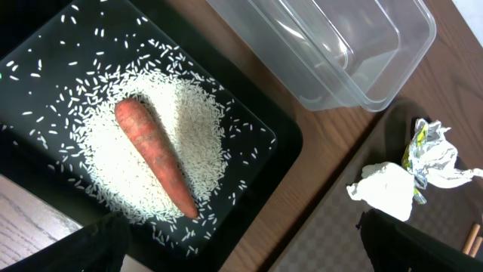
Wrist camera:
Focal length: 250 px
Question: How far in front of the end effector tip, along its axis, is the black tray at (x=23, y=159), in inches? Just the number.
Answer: 4.2

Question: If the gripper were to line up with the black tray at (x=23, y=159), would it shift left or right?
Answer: left

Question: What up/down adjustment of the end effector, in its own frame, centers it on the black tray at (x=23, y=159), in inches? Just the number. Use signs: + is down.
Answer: 1.4

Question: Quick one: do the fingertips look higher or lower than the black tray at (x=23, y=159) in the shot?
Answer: lower

